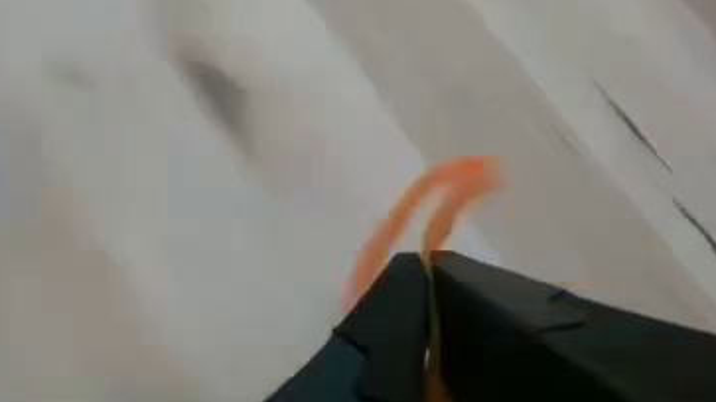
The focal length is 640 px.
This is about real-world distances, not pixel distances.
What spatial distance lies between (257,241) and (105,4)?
0.296ft

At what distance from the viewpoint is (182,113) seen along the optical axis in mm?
187

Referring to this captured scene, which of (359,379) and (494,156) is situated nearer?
(359,379)

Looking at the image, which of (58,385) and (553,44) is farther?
(553,44)

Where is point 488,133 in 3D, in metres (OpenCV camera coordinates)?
(0.039, -0.020, 0.189)

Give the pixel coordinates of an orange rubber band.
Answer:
[421, 221]

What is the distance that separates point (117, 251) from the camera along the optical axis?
0.18m

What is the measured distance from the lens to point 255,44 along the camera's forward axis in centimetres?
19.4

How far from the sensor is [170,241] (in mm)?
177

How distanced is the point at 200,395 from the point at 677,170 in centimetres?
14.9

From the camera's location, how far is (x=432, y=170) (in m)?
0.18

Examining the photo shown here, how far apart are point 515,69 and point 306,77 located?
0.06m

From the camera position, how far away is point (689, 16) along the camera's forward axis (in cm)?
20.2

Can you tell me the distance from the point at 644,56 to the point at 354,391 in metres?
0.17

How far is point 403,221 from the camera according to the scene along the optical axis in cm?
18.1

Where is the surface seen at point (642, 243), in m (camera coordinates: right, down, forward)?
(0.081, 0.012, 0.181)

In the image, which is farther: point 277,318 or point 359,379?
point 277,318

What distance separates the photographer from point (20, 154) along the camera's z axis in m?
0.18
